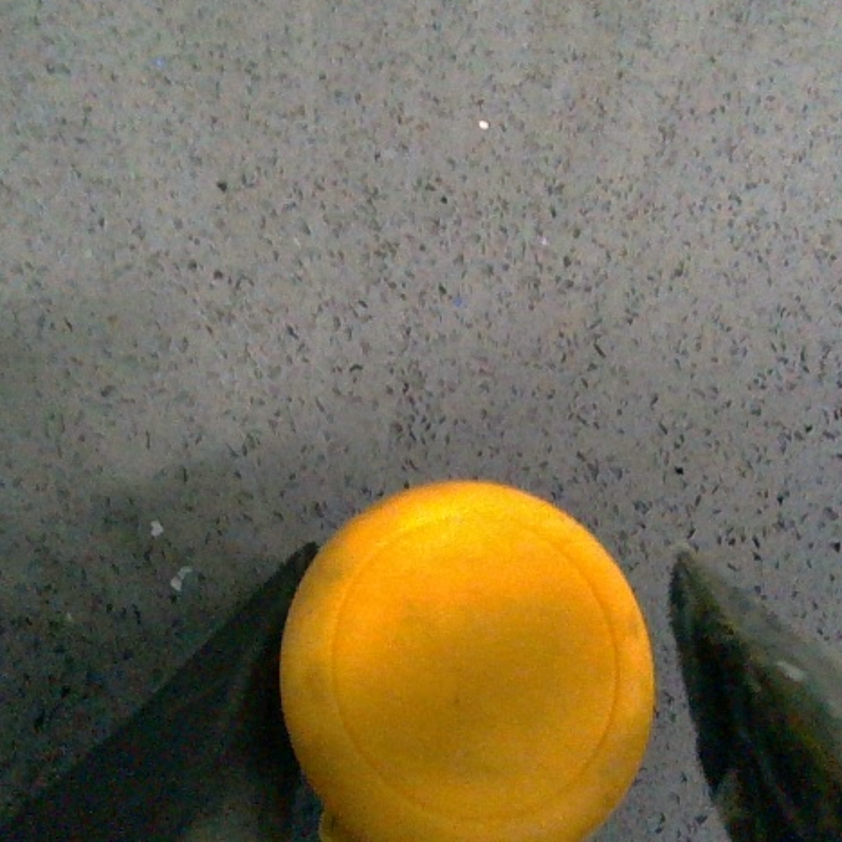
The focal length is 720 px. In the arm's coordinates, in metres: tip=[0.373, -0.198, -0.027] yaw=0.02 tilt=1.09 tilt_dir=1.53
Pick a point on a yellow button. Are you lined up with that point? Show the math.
Yellow button: at (467, 662)
Where the gripper would land, going straight down: (493, 571)
Offset right in the picture: about -0.007 m
Offset up in the picture: about -0.018 m
Picture right, in the arm's axes = (cos(yaw), sin(yaw)) = (cos(0.02), sin(0.02)) = (1.000, 0.020)
Picture up, in the arm's axes = (-sin(yaw), cos(yaw)) = (-0.020, 1.000)
Move = offset right * picture right + offset up * picture up = -0.007 * (1.000, 0.020) + (-0.018) * (-0.020, 1.000) = (-0.007, -0.018) m
Goal = tip + move = (0.373, -0.198) + (-0.007, -0.018) = (0.366, -0.216) m
Distance to move = sqrt((-0.007)^2 + (-0.018)^2) = 0.019 m
Lined up (within 0.02 m)? 0.019 < 0.02, so yes
